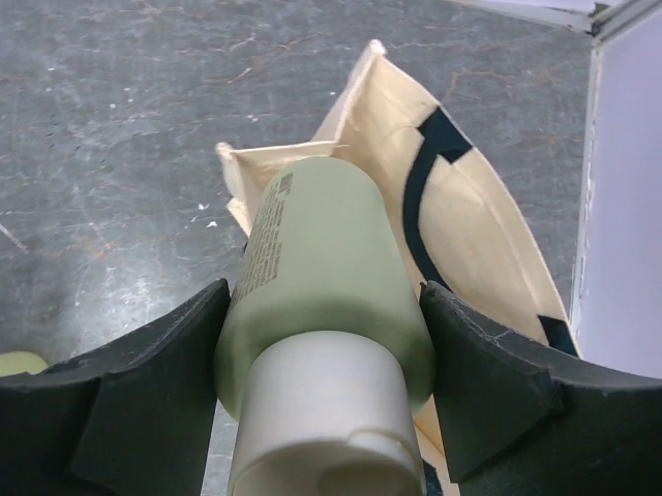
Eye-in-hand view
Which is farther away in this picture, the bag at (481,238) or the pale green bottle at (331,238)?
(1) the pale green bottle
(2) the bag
2
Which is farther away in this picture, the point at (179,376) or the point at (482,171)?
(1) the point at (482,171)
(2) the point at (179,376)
1
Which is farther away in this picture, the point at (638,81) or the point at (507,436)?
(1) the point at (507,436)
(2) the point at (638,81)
2
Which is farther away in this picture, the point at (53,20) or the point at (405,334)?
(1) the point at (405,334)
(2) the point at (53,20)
2
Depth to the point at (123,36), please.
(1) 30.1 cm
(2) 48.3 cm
2
